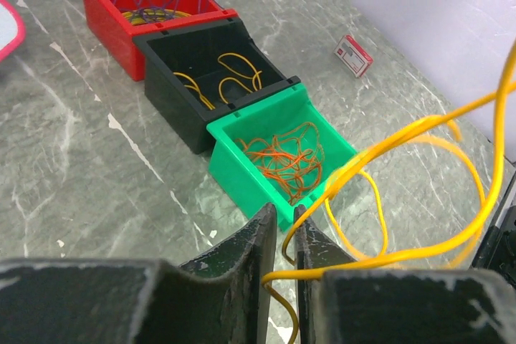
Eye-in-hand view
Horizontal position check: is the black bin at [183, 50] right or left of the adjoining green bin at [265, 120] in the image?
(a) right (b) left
b
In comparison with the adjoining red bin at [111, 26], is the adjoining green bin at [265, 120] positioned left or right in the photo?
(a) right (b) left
a
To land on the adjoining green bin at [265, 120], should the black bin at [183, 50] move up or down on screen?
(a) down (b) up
a
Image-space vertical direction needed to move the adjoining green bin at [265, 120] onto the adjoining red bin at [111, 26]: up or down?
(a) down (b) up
b
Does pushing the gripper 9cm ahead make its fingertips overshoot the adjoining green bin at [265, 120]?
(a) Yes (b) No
b
